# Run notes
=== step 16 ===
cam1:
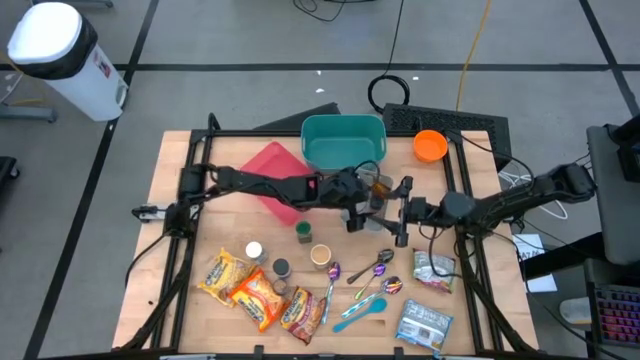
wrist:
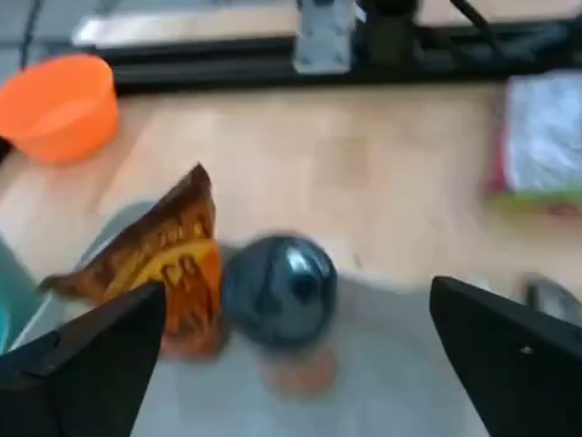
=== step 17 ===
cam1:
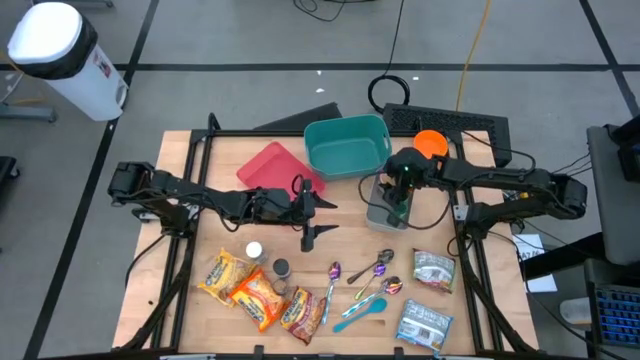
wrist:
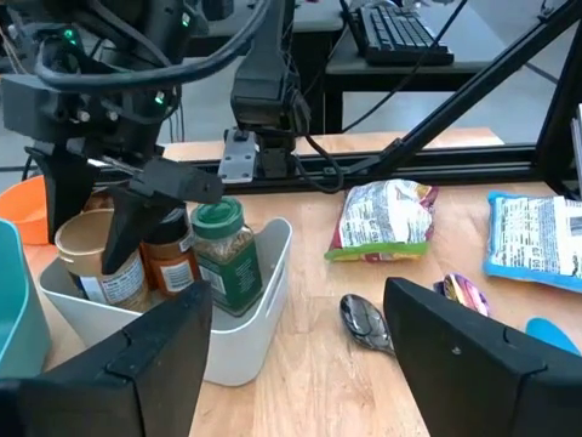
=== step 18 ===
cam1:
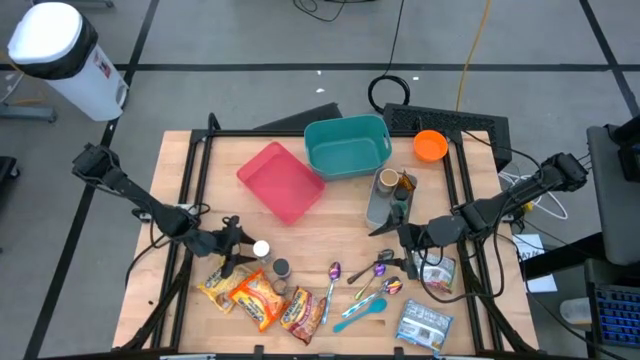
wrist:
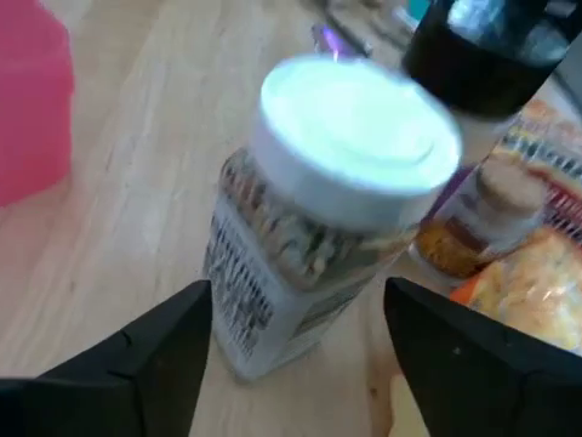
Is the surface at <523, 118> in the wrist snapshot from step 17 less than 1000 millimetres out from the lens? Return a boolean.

False

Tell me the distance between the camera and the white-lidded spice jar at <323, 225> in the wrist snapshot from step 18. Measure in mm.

Approx. 87 millimetres

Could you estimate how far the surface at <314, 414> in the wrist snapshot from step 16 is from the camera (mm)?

Approx. 208 millimetres

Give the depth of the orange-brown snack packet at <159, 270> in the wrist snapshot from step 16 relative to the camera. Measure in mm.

Approx. 160 millimetres

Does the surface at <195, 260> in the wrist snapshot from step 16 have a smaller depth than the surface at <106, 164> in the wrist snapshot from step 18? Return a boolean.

True

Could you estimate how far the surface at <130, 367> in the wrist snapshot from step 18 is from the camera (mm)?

Approx. 59 millimetres

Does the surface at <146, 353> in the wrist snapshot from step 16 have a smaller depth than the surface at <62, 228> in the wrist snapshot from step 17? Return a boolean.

True

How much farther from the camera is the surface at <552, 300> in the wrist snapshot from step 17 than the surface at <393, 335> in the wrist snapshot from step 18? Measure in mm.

278 millimetres

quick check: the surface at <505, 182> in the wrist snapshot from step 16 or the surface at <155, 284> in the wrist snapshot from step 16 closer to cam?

The surface at <155, 284> in the wrist snapshot from step 16

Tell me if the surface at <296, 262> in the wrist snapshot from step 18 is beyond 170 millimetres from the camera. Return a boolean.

False

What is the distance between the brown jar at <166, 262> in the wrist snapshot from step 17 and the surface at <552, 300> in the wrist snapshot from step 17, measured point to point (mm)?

Approx. 356 millimetres

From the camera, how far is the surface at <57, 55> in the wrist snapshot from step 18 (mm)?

Approx. 140 millimetres

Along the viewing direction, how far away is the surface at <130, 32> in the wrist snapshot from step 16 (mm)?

Approx. 466 millimetres

